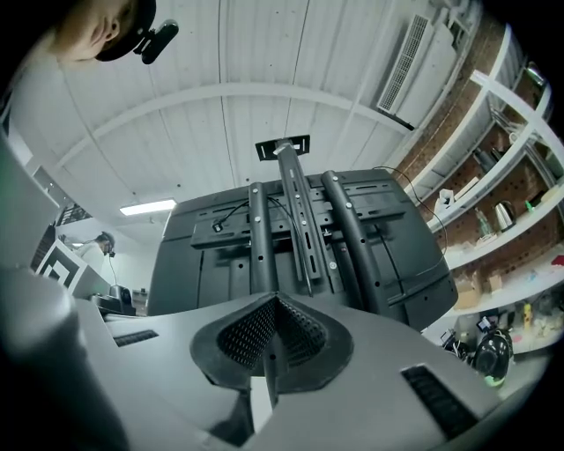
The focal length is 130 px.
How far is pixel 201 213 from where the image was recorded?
1.360 feet

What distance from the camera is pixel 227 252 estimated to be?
16.85 inches

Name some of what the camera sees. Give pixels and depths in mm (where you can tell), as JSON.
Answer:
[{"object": "stand poles", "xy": [294, 211], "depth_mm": 360}, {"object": "thin dark strand", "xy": [447, 232]}]

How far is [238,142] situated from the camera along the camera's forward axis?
4.958 feet

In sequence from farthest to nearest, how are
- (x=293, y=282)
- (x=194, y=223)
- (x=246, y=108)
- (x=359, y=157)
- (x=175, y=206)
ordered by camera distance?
(x=359, y=157), (x=246, y=108), (x=175, y=206), (x=194, y=223), (x=293, y=282)

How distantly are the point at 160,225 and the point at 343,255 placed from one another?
11.377ft

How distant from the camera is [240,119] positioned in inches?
49.55

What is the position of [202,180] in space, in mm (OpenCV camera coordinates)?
(-1219, -755, 1917)

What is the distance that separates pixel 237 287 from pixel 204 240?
161 millimetres

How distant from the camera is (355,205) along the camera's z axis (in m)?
0.353

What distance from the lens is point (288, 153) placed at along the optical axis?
0.487 m

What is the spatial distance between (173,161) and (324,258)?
2.247m

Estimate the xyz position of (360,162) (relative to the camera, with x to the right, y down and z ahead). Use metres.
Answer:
(1.394, -1.103, 1.952)

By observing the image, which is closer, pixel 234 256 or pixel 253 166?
pixel 234 256

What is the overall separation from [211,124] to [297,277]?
1.800m

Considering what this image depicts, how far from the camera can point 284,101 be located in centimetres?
114.2

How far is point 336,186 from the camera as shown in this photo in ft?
1.083

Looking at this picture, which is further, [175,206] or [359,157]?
[359,157]
